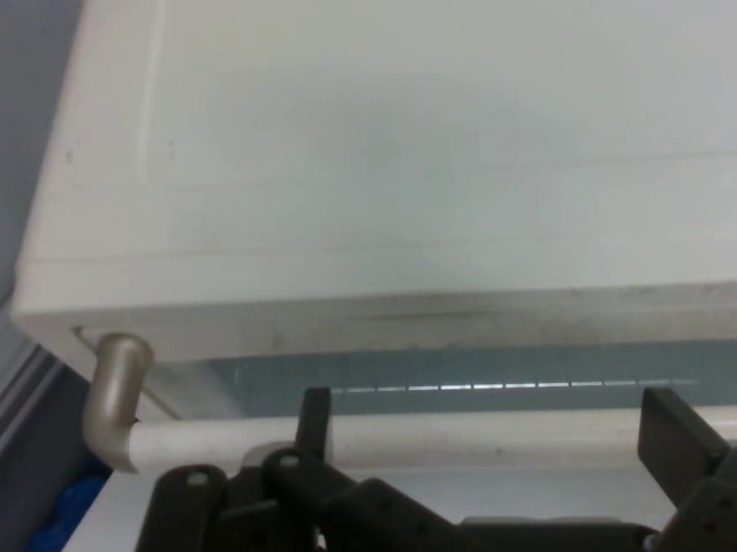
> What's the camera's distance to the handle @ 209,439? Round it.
24 cm
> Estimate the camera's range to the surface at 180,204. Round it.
27 cm
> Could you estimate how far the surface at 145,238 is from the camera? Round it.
27 cm
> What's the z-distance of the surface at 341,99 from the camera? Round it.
29 cm
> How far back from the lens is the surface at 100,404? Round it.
26 cm
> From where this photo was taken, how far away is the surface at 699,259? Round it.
25 cm
